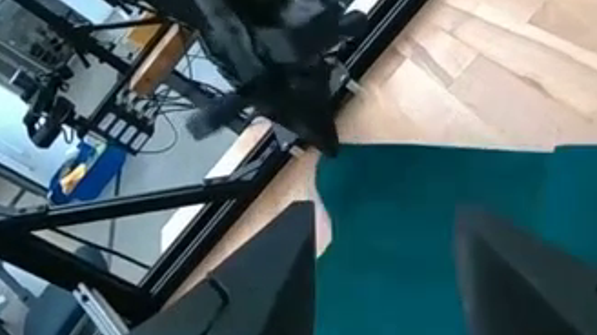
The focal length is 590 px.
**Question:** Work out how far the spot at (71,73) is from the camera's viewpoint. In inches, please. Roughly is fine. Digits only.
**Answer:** 86

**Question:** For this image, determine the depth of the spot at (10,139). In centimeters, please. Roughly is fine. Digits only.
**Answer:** 519

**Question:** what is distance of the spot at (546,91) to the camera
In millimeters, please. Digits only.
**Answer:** 457

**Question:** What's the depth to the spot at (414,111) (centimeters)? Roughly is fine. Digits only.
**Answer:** 60

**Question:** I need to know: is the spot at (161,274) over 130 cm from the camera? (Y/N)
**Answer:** N

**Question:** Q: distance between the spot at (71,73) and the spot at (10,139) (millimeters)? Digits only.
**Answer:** 3424

